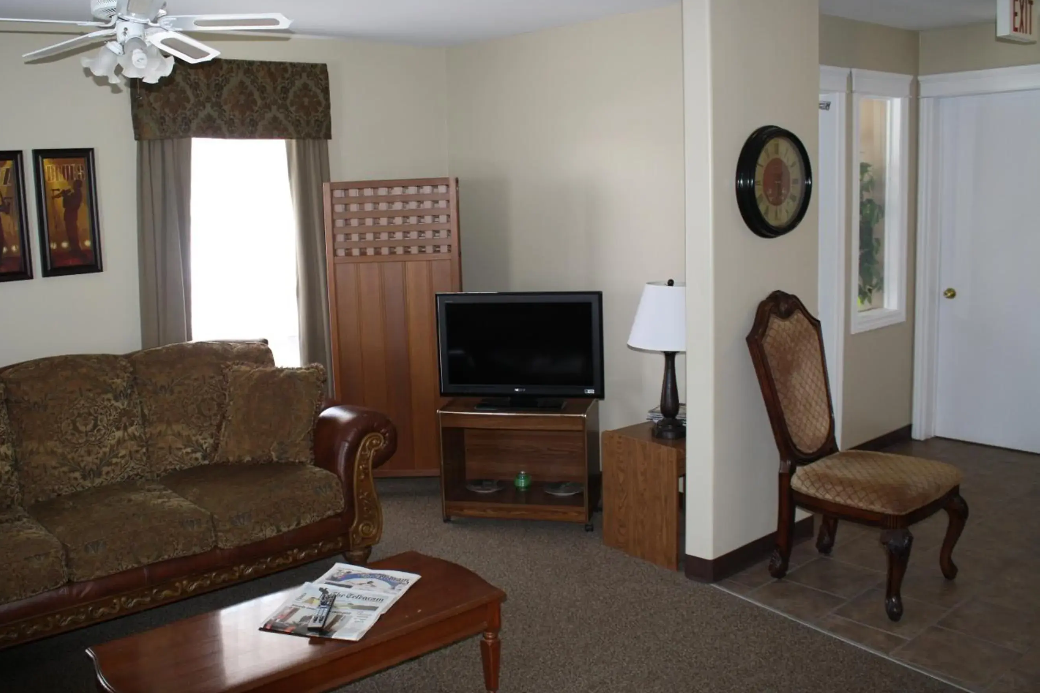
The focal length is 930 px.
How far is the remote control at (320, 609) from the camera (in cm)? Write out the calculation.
Edge pixels: (331, 591), (313, 634)
True size across the view ≈ 13.8 cm
Size in pixels = sqrt((331 - 313)^2 + (634 - 591)^2) = 47 px
Distance from the camera = focal length * true size / size in pixels = 930 * 13.8 / 47 = 273.1 cm
